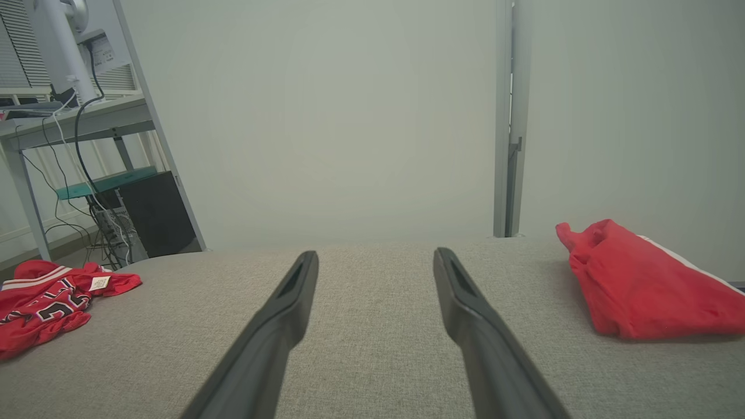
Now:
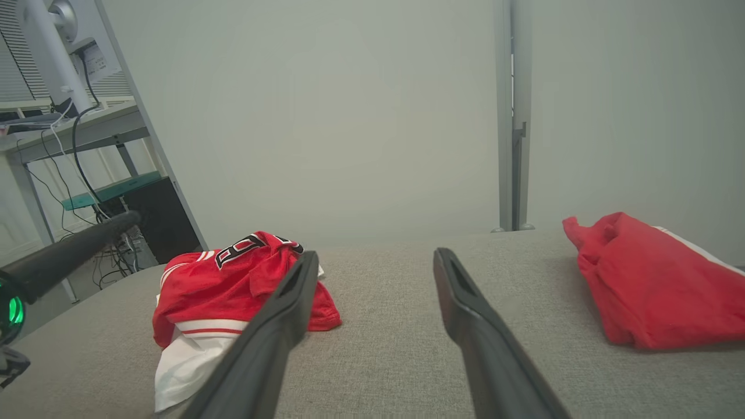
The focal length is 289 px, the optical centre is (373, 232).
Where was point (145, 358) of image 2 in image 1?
[155, 339]
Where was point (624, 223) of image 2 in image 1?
[611, 228]
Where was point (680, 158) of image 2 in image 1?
[663, 178]
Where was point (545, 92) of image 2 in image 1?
[540, 110]
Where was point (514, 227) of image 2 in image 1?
[507, 235]
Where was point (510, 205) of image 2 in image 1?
[503, 214]
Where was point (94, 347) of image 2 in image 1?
[101, 329]
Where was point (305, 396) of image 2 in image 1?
[319, 374]
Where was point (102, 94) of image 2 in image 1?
[107, 86]
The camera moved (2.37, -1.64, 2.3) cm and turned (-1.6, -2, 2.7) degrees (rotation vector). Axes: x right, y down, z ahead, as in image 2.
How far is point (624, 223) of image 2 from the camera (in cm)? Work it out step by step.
Same point in image 1: (611, 228)
Lens distortion: small
Without the rotation = (611, 228) rotated by (1.6, 2, -2.7) degrees = (628, 208)
Disparity in y = 208 - 223 = -15 px
Pixels from centre = 208 - 232 = -24 px
Depth = (focal length * move down - pixels from centre * move ahead) / disparity = (289 * (-1.64) - (-24) * 2.3) / (-15) = (-473.96 - (-55.2)) / (-15) = -418.76 / (-15) = 27.9 cm
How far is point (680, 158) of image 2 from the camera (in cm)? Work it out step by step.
Same point in image 1: (663, 178)
Lens distortion: too large to triangulate
Depth by eye ≈ 60.7 cm
